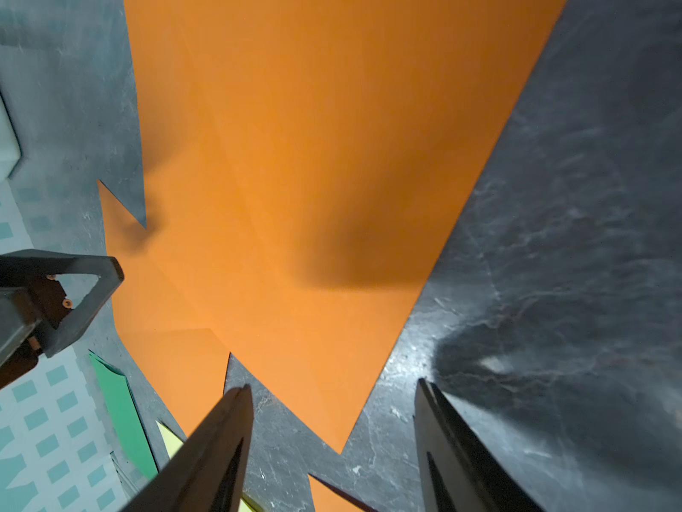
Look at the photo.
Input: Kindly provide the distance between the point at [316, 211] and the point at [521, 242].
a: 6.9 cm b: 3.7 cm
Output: a: 6.9 cm
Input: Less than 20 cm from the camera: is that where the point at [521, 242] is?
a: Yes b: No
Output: a: Yes
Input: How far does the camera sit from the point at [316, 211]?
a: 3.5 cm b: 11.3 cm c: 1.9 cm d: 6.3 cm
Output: b: 11.3 cm
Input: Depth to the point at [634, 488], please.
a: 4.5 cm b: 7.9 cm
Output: b: 7.9 cm
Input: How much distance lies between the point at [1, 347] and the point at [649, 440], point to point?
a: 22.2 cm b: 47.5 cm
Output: a: 22.2 cm
